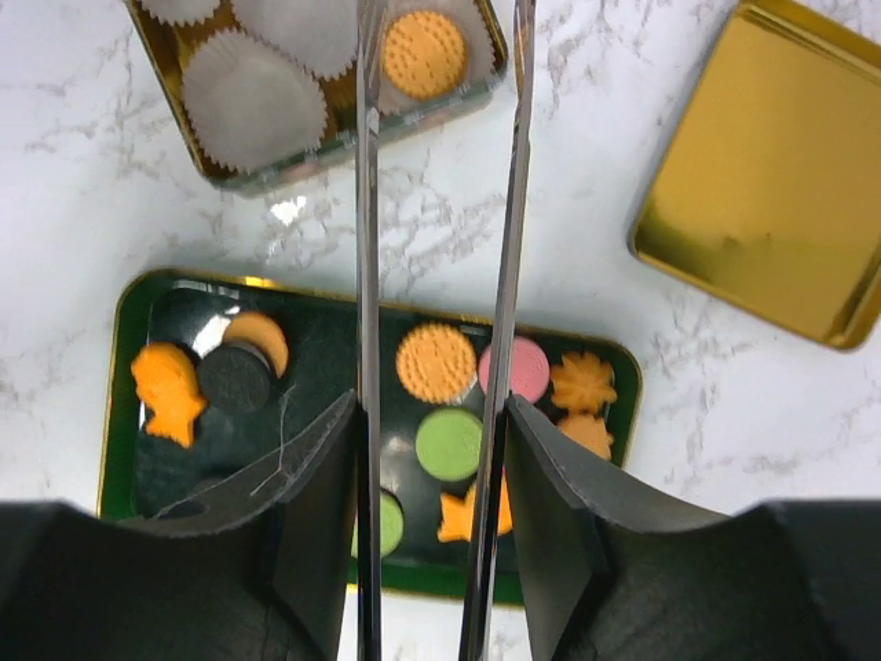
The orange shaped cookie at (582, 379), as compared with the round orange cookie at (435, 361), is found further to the right in the image.
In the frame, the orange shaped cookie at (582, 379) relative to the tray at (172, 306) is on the right.
